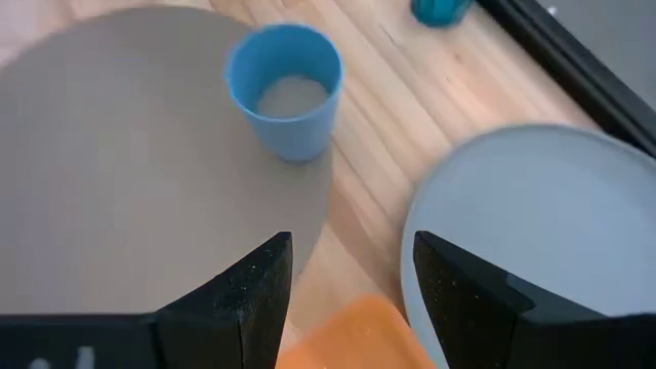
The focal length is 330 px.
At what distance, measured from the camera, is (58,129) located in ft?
1.067

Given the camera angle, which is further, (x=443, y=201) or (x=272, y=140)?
(x=443, y=201)

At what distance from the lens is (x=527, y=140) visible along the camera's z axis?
0.326 meters

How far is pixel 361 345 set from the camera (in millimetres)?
264

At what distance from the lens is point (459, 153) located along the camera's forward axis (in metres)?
0.316

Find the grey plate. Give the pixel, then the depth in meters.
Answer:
(533,226), 0.300 meters

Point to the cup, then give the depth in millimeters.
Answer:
(285, 86), 338 millimeters

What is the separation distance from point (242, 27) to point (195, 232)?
22.9cm

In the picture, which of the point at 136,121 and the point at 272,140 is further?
the point at 136,121

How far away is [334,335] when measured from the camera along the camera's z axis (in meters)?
0.267

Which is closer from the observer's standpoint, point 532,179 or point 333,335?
point 333,335

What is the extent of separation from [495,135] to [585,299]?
0.162 meters

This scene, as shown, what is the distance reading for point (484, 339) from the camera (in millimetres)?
69

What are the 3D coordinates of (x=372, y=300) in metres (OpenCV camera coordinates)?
(0.039, 0.094, 0.277)

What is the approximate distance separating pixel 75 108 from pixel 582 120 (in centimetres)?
51.1

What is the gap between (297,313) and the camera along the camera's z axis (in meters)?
0.275

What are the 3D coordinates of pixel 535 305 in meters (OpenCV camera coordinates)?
(0.038, 0.022, 0.060)

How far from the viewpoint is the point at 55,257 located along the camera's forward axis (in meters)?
0.286

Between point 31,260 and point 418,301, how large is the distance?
0.333 m
